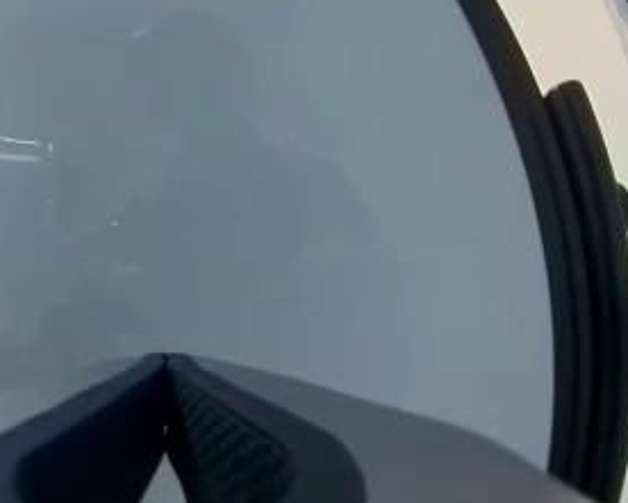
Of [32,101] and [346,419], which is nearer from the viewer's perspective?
[346,419]

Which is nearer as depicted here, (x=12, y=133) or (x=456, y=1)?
(x=456, y=1)

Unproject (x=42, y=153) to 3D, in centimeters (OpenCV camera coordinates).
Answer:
(-20.2, -7.1, 19.6)

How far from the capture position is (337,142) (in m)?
0.174

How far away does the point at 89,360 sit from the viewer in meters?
0.185

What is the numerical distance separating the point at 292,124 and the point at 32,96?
0.749 feet

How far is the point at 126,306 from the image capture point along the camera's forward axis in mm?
184

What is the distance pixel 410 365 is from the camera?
168 millimetres

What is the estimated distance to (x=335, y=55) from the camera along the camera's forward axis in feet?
0.573

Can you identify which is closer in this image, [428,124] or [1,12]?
[428,124]

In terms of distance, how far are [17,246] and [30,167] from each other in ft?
0.218

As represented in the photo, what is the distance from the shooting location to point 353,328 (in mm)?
171

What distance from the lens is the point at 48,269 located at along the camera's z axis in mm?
191

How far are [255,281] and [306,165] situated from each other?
6.4 cm

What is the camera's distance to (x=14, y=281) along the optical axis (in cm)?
19.5

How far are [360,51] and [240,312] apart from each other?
151 millimetres

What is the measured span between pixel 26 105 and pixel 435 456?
14.87 inches

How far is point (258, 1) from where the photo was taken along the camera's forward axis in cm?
18.0

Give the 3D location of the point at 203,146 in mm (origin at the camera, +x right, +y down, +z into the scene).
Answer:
(-60, -59, 182)

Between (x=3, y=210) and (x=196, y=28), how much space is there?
0.217m

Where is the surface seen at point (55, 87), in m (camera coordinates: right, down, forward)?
(-0.197, -0.130, 0.197)
